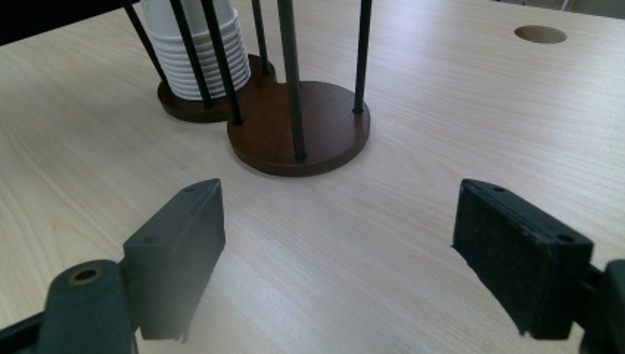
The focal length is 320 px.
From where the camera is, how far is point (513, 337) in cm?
13.6

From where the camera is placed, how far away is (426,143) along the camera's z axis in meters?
0.23

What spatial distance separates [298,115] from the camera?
18.2 cm

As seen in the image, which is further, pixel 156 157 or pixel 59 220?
pixel 156 157

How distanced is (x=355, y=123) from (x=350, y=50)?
0.478 feet

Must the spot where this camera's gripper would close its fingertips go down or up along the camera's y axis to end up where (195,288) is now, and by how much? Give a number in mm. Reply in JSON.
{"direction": "down", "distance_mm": 19}

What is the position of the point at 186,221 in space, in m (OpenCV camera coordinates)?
(-0.029, 0.010, 0.074)

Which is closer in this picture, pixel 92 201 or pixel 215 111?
pixel 92 201

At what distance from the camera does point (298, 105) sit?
0.18m

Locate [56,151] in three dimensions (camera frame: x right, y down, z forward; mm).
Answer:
(-200, -21, 250)

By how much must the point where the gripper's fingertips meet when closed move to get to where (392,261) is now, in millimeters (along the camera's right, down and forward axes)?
(33, 35, 53)

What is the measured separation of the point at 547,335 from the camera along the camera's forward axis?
0.07 m

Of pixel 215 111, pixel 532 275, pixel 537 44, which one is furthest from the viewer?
pixel 537 44

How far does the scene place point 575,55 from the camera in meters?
0.30

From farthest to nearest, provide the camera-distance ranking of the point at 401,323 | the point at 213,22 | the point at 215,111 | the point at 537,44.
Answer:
1. the point at 537,44
2. the point at 215,111
3. the point at 213,22
4. the point at 401,323

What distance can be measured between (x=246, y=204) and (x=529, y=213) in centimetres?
15.3

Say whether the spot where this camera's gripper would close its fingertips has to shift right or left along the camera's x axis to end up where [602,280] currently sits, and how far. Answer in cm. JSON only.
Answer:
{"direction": "right", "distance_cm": 4.7}

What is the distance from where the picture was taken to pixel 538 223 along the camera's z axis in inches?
2.82

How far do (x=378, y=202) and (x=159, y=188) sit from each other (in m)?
0.14

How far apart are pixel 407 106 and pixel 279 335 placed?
7.80 inches

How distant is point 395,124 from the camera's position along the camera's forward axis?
245 millimetres

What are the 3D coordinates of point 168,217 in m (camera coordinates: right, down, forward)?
(-0.034, 0.009, 0.075)

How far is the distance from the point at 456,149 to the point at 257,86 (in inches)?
6.67

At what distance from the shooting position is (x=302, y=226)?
184mm

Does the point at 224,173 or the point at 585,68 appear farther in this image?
the point at 585,68

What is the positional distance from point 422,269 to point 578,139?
0.16 m

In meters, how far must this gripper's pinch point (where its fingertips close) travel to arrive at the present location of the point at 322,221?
0.07
